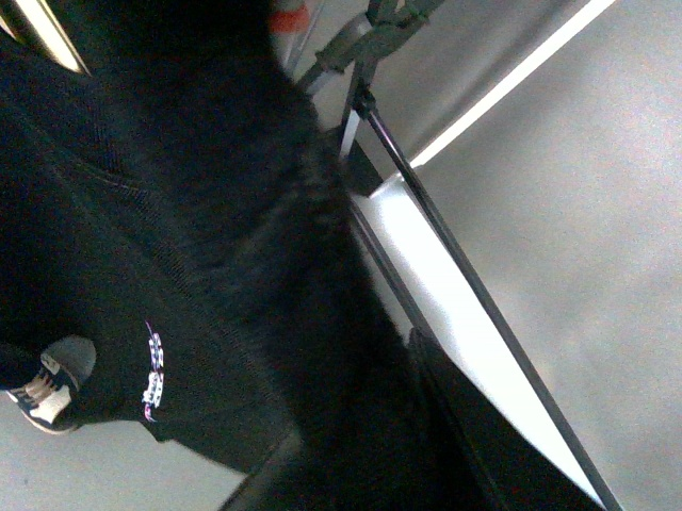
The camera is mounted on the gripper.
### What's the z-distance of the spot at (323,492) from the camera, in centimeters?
Its depth is about 5.6 cm.

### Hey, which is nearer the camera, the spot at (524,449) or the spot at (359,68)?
It looks like the spot at (524,449) is nearer.

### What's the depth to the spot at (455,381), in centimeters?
7.9 cm or so.

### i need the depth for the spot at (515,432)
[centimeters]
That's 6.8 cm.

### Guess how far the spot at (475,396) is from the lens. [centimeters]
It's about 7.5 cm away.

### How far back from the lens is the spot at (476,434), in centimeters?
Looks like 6.7 cm.

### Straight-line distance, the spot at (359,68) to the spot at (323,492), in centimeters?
Looks like 80.5 cm.

